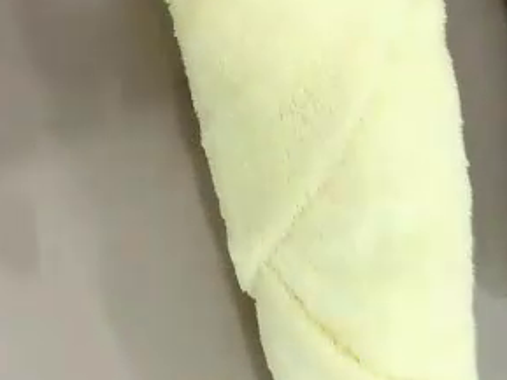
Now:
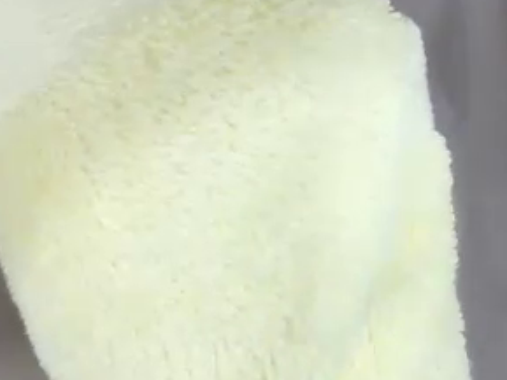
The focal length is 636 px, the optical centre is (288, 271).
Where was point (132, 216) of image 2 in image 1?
out of view
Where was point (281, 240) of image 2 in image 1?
out of view
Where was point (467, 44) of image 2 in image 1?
out of view
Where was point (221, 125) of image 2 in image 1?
out of view
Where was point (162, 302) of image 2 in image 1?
out of view
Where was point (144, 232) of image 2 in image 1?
out of view
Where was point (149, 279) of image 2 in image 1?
out of view
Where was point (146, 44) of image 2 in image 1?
out of view
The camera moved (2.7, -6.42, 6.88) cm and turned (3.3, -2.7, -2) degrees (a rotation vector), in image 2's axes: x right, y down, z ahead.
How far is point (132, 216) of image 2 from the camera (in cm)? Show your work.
In image 1: out of view, so can't triangulate
Depth ≈ 8.0 cm
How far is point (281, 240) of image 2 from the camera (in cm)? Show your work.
In image 1: out of view, so can't triangulate
Depth ≈ 8.5 cm
